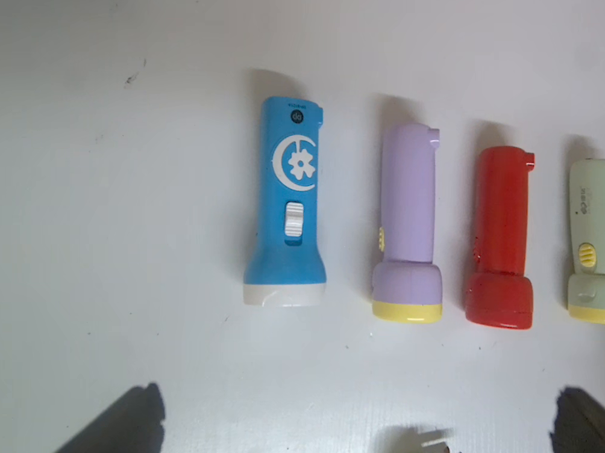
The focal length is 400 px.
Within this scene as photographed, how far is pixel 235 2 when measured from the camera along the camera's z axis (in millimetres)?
261

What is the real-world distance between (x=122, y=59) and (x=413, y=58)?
0.644ft

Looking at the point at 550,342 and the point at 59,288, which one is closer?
the point at 59,288

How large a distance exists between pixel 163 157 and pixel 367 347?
17.6cm

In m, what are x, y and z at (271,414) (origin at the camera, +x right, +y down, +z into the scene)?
(-0.016, 0.108, 0.270)

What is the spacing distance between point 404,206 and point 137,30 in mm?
193

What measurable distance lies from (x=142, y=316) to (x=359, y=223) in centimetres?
14.2

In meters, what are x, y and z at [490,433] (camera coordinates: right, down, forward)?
(0.144, 0.146, 0.304)

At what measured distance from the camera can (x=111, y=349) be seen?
25.1cm

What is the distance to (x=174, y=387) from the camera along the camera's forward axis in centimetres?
25.8

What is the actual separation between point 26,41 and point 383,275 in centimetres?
24.1

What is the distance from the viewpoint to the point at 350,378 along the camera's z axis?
0.921 ft

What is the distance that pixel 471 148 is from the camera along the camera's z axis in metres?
0.300

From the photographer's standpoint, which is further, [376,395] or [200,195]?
[376,395]

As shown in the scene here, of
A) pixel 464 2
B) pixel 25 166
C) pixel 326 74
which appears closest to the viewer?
pixel 25 166

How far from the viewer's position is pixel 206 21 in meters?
0.258

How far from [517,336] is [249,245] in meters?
0.220

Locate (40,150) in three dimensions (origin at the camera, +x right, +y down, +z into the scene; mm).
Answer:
(-141, -41, 242)

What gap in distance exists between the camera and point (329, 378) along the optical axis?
27.8 cm

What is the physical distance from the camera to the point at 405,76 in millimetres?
287

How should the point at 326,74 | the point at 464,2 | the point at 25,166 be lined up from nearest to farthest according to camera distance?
the point at 25,166
the point at 326,74
the point at 464,2

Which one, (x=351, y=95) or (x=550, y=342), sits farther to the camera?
(x=550, y=342)

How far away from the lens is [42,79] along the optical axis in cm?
24.1
